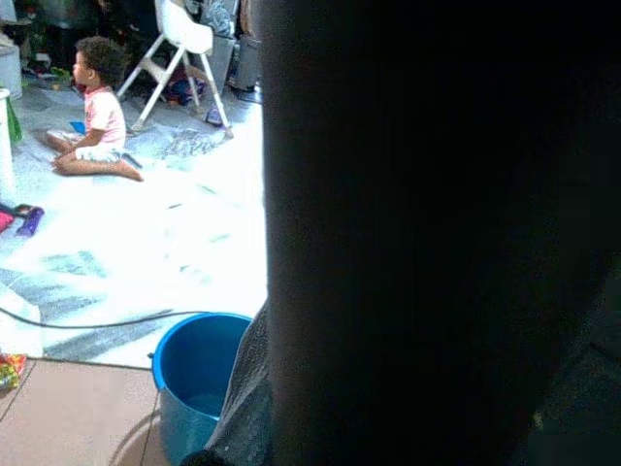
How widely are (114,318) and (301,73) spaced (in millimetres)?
1209

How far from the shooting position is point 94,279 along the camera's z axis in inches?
47.44

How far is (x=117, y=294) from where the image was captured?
117.4 centimetres

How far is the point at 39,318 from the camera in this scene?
1030 millimetres

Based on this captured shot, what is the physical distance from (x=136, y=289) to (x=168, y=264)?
6.47 inches

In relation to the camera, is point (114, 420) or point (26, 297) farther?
point (26, 297)

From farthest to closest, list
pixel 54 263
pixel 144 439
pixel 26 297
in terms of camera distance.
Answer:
pixel 54 263, pixel 26 297, pixel 144 439

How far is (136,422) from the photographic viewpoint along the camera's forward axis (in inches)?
34.26

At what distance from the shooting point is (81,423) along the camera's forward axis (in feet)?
2.754

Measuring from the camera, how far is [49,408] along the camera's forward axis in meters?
0.849

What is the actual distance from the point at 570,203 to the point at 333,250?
28 millimetres

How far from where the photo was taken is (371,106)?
1.72 inches

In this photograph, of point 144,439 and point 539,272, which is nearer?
point 539,272

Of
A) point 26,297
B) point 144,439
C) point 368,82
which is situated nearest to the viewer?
point 368,82

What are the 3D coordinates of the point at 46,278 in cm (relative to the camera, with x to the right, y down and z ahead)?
(-77.4, 15.0, 115.8)

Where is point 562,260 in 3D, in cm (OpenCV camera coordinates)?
(3.1, 0.4, 4.8)

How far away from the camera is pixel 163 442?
81.3cm

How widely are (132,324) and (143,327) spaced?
0.031 m

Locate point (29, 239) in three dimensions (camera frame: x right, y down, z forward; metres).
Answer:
(-0.913, 0.039, 1.286)

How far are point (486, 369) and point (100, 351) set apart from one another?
3.710 feet

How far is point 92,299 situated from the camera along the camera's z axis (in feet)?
3.722

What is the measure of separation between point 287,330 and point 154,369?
0.750 meters

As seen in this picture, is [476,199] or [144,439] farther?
[144,439]
